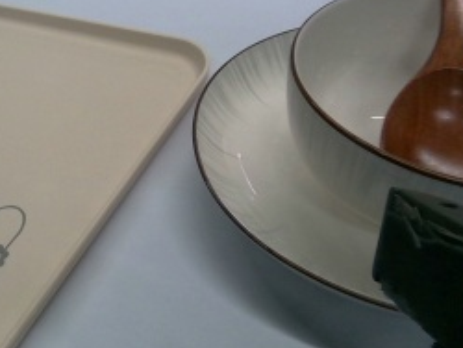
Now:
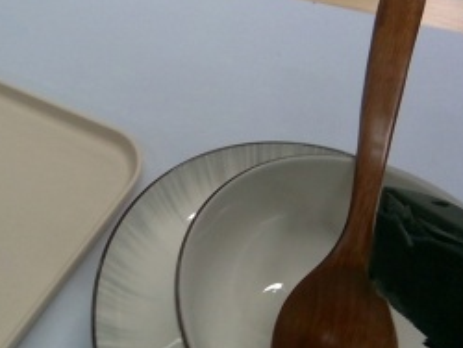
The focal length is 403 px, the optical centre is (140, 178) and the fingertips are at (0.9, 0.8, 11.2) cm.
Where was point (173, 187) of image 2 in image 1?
[246, 66]
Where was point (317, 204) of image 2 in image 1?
[396, 49]
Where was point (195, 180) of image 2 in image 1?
[265, 59]
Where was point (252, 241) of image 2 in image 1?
[339, 90]
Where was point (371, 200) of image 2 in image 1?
[461, 9]
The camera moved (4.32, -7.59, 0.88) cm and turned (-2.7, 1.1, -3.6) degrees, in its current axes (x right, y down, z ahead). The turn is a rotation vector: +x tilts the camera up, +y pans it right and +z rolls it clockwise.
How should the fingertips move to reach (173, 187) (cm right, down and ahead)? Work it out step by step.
Same point in image 1: (246, 66)
Lens distortion: small
Corrected for the turn = (246, 66) rotated by (2.7, -1.1, 3.6) degrees = (247, 53)
Disparity in y = 53 - 187 = -134 px
Pixels from centre = 53 - 178 = -125 px
Depth = (focal length × move down - pixels from centre × move ahead) / disparity = (403 × (-7.59) - (-125) × 0.88) / (-134) = (-3058.77 - (-110)) / (-134) = -2948.77 / (-134) = 22.0 cm
Right of the camera = (x - centre x) × depth / focal length = (173 - 140) × 22.0 / 403 = 1.8 cm
Down from the camera = (y - centre y) × depth / focal length = (187 - 178) × 22.0 / 403 = 0.5 cm
From the fingertips = (right, down, depth) - fingertips = (1.8, 0.5, 22.0) - (0.9, 0.8, 11.2) = (0.9, -0.3, 10.8) cm
Between the fingers? no
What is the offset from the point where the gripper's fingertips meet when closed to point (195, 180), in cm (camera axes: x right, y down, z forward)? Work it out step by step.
Same point in image 1: (265, 59)
Lens distortion: small
Corrected for the turn = (265, 59) rotated by (2.7, -1.1, 3.6) degrees = (266, 47)
Disparity in y = 47 - 180 = -133 px
Pixels from centre = 47 - 178 = -131 px
Depth = (focal length × move down - pixels from centre × move ahead) / disparity = (403 × (-7.59) - (-131) × 0.88) / (-133) = (-3058.77 - (-115.28)) / (-133) = -2943.49 / (-133) = 22.1 cm
Right of the camera = (x - centre x) × depth / focal length = (195 - 140) × 22.1 / 403 = 3.0 cm
Down from the camera = (y - centre y) × depth / focal length = (180 - 178) × 22.1 / 403 = 0.1 cm
From the fingertips = (right, down, depth) - fingertips = (3.0, 0.1, 22.1) - (0.9, 0.8, 11.2) = (2.1, -0.7, 10.9) cm
Between the fingers? no
